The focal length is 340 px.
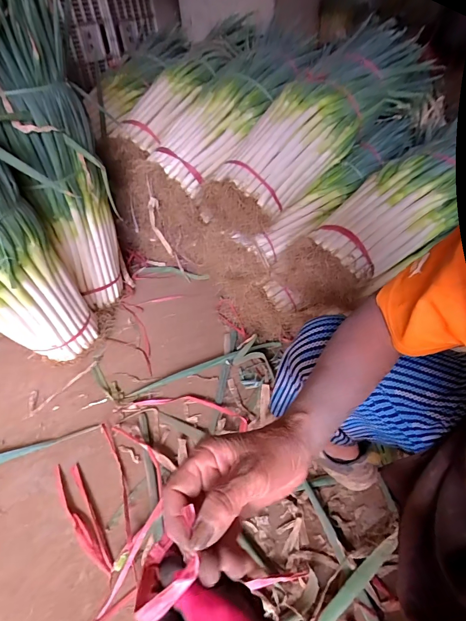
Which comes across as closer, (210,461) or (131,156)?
(210,461)

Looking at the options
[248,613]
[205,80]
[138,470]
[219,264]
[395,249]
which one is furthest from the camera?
[205,80]

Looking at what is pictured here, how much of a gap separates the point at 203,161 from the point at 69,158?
14.97 inches

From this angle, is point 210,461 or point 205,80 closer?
point 210,461

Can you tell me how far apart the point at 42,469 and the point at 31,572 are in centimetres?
20.4

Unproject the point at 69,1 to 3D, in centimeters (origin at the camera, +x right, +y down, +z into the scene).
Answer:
(-62.1, -117.5, 130.8)

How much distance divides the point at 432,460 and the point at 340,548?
0.31m

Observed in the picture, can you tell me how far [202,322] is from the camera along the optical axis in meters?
1.12

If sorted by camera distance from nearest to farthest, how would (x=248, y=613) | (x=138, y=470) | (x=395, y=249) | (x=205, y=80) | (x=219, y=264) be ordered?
(x=248, y=613)
(x=138, y=470)
(x=395, y=249)
(x=219, y=264)
(x=205, y=80)

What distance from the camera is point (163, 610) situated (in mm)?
222

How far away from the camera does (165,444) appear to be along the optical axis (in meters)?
0.83

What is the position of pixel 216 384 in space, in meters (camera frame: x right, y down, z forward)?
(-0.046, 0.201, 0.941)

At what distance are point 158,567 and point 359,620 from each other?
0.51 metres

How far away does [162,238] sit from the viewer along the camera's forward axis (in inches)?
47.59

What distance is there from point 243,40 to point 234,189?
84.9 cm

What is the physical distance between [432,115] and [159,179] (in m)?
0.94

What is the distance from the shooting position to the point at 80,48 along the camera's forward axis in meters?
1.40

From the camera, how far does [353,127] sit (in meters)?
0.99

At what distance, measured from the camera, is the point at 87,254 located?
3.523ft

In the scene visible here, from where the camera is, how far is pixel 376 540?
64.1cm

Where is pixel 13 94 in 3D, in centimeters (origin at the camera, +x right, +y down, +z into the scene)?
(-51.0, -50.1, 79.9)

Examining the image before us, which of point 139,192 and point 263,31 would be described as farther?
point 263,31

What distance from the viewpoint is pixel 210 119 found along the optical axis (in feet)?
3.52
